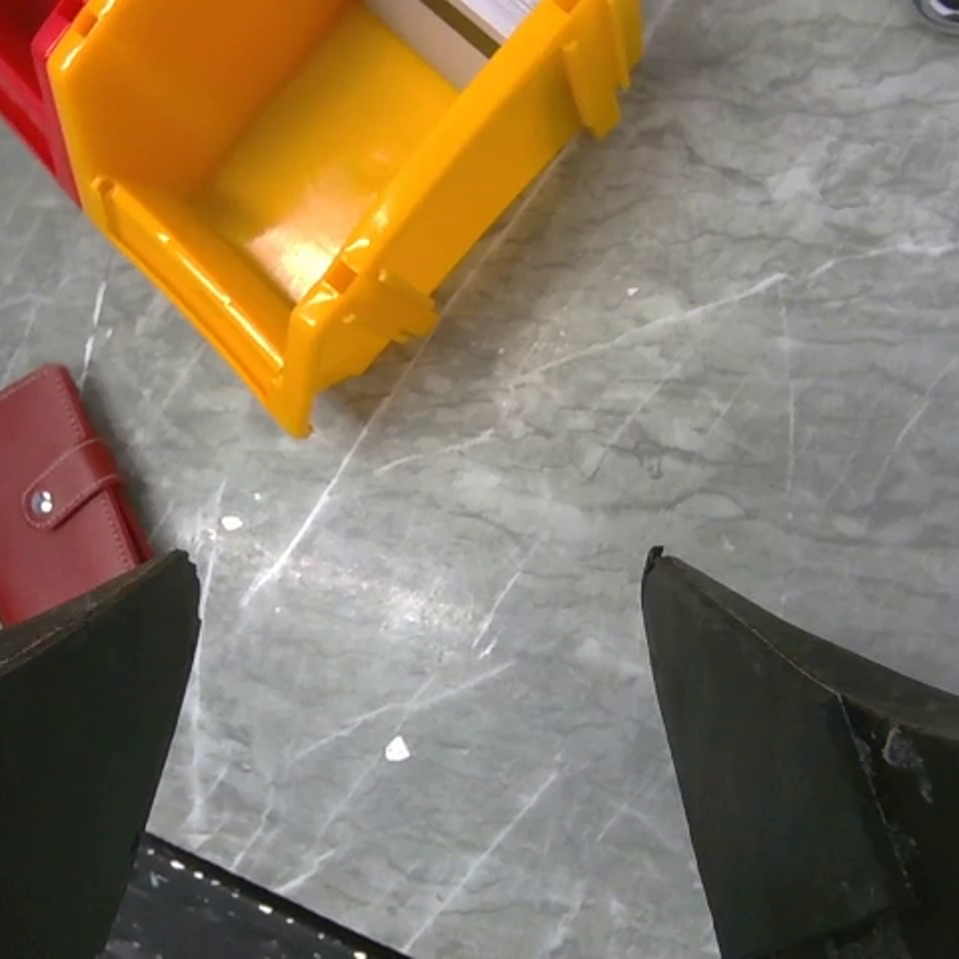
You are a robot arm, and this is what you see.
The forward distance from the fingertips along the tool axis to the yellow bin @ (276, 158) is 199 millimeters.
Straight-line range from the fingertips to the red cover @ (30, 480): 229 millimeters.
The arm's lateral step to align the jaws with the yellow bin @ (276, 158) is 61 millimeters to the left.
